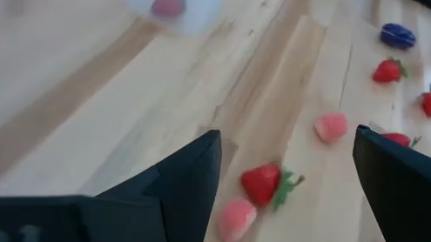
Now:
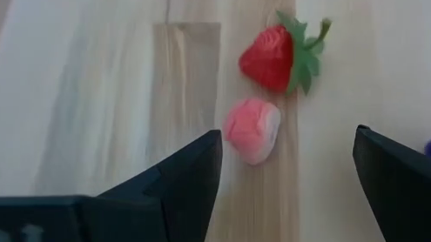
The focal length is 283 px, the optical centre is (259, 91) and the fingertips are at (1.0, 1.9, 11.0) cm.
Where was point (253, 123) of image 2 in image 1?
[244, 214]
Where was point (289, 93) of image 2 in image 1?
[264, 208]
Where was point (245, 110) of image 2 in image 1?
[240, 204]
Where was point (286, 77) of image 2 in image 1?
[268, 197]
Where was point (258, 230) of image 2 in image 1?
out of view
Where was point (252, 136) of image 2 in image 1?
[239, 222]
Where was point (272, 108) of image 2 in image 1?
[254, 211]
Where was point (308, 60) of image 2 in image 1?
[284, 193]
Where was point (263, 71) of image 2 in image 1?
[257, 188]
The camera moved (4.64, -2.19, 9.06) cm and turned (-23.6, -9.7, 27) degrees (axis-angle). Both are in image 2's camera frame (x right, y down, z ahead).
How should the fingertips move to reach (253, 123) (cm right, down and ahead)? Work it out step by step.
Match in image 1: (244, 214)
Lens distortion: small
Corrected for the turn = (244, 214) rotated by (23.6, 9.7, -27) degrees = (318, 78)
Shift in x = 318 − 253 = 65 px
Pixels from centre = 318 − 259 = 59 px
Depth = (focal length × move right − pixels from centre × move ahead) ÷ shift = (283 × 4.64 − 59 × 9.06) ÷ 65 = (1313.12 − 534.54) ÷ 65 = 778.58 ÷ 65 = 12.0 cm
Right of the camera = (x − centre x) × depth ÷ focal length = (253 − 259) × 12.0 ÷ 283 = -0.3 cm
Down from the camera = (y − centre y) × depth ÷ focal length = (123 − 91) × 12.0 ÷ 283 = 1.4 cm
Offset = (right, down, depth) − fingertips = (-0.3, 1.4, 12.0) − (1.0, 1.9, 11.0) = (-1.3, -0.5, 1.0) cm
Between the fingers? maybe
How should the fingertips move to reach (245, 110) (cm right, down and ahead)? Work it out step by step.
Match in image 1: (240, 204)
Lens distortion: small
Corrected for the turn = (240, 204) rotated by (23.6, 9.7, -27) degrees = (311, 72)
Shift in x = 311 − 245 = 66 px
Pixels from centre = 311 − 259 = 52 px
Depth = (focal length × move right − pixels from centre × move ahead) ÷ shift = (283 × 4.64 − 52 × 9.06) ÷ 66 = (1313.12 − 471.12) ÷ 66 = 842 ÷ 66 = 12.8 cm
Right of the camera = (x − centre x) × depth ÷ focal length = (245 − 259) × 12.8 ÷ 283 = -0.6 cm
Down from the camera = (y − centre y) × depth ÷ focal length = (110 − 91) × 12.8 ÷ 283 = 0.9 cm
Offset = (right, down, depth) − fingertips = (-0.6, 0.9, 12.8) − (1.0, 1.9, 11.0) = (-1.6, -1.0, 1.8) cm
Between the fingers? no
